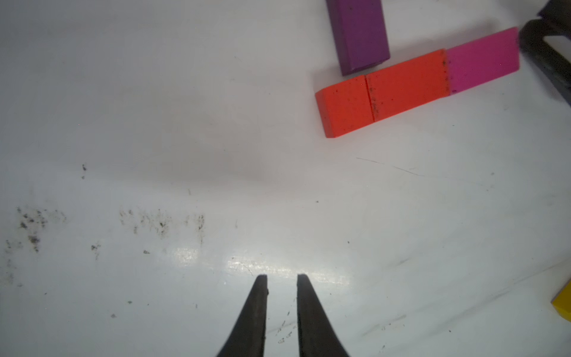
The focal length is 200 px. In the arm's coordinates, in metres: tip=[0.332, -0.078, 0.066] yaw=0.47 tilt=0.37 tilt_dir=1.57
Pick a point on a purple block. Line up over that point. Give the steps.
Purple block: pixel (357, 20)
Spot straight below the gripper: (270, 236)
Error right in the picture ≈ 0.051 m
Error up in the picture ≈ 0.131 m
Picture right, in the arm's axes = (cos(yaw), sin(yaw)) = (cos(0.47), sin(0.47)) = (0.892, 0.453)
Picture up, in the arm's axes = (-sin(yaw), cos(yaw)) = (-0.453, 0.892)
Move = error right × picture right + error up × picture up = 0.051 × (0.892, 0.453) + 0.131 × (-0.453, 0.892) = (-0.014, 0.140) m
New position = tip + move = (0.332, -0.078) + (-0.014, 0.140) = (0.318, 0.062) m
Length of the move = √((-0.014)² + 0.140²) = 0.141 m
Lined up already (within 0.02 m)? 0.141 ≥ 0.02, so no
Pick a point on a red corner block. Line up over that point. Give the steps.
Red corner block: pixel (343, 103)
Spot straight below the gripper: (270, 236)
Error right in the picture ≈ 0.045 m
Error up in the picture ≈ 0.087 m
Picture right, in the arm's axes = (cos(yaw), sin(yaw)) = (cos(0.47), sin(0.47)) = (0.892, 0.453)
Picture up, in the arm's axes = (-sin(yaw), cos(yaw)) = (-0.453, 0.892)
Move = error right × picture right + error up × picture up = 0.045 × (0.892, 0.453) + 0.087 × (-0.453, 0.892) = (0.001, 0.098) m
New position = tip + move = (0.332, -0.078) + (0.001, 0.098) = (0.333, 0.020) m
Length of the move = √(0.001² + 0.098²) = 0.098 m
Lined up already (within 0.02 m)? 0.098 ≥ 0.02, so no
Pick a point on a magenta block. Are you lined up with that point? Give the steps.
Magenta block: pixel (482, 60)
Spot straight below the gripper: (270, 236)
Error right in the picture ≈ 0.144 m
Error up in the picture ≈ 0.115 m
Picture right, in the arm's axes = (cos(yaw), sin(yaw)) = (cos(0.47), sin(0.47)) = (0.892, 0.453)
Picture up, in the arm's axes = (-sin(yaw), cos(yaw)) = (-0.453, 0.892)
Move = error right × picture right + error up × picture up = 0.144 × (0.892, 0.453) + 0.115 × (-0.453, 0.892) = (0.076, 0.168) m
New position = tip + move = (0.332, -0.078) + (0.076, 0.168) = (0.408, 0.090) m
Length of the move = √(0.076² + 0.168²) = 0.184 m
Lined up (within 0.02 m)? 0.184 ≥ 0.02, so no
